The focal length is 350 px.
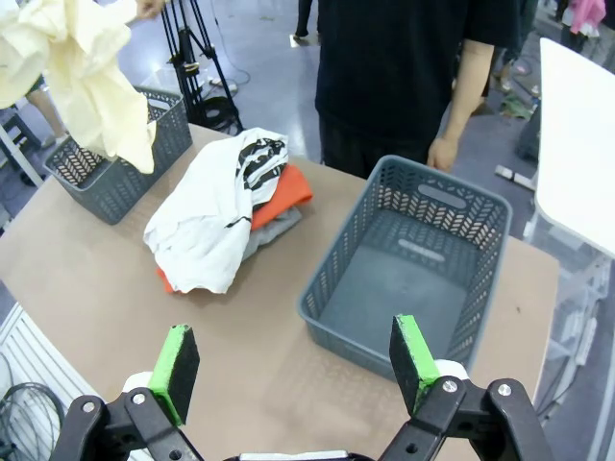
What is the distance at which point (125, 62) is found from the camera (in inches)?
115.41

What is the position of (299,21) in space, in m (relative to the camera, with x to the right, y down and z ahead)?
(-0.072, -1.863, 2.616)

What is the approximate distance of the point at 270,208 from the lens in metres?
0.557

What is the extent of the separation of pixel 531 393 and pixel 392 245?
1.143 ft

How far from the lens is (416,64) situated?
0.639 m

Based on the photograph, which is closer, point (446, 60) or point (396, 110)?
point (446, 60)

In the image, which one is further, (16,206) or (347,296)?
(16,206)

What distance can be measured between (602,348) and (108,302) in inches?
78.24

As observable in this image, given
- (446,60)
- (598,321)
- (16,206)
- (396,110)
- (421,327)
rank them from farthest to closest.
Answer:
(16,206), (598,321), (396,110), (446,60), (421,327)

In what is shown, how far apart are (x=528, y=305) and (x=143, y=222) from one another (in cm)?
73.7

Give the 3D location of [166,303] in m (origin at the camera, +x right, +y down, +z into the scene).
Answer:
(-0.239, 0.109, 0.557)

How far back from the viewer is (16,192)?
2.017 meters

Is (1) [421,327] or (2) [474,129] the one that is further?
(2) [474,129]

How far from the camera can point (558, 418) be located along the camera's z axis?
110.0cm

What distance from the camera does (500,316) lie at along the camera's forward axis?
1.668 feet

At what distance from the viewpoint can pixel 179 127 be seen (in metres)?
0.707

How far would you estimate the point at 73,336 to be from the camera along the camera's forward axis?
52.5 cm

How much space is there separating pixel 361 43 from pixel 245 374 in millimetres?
662

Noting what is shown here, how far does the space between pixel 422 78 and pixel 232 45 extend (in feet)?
9.035

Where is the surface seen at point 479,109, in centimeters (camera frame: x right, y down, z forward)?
(122.2, -92.0, 216.8)

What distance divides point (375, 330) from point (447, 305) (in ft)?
0.414

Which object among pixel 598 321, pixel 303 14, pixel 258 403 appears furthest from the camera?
pixel 303 14

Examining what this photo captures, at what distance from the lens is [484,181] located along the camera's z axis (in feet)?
5.919
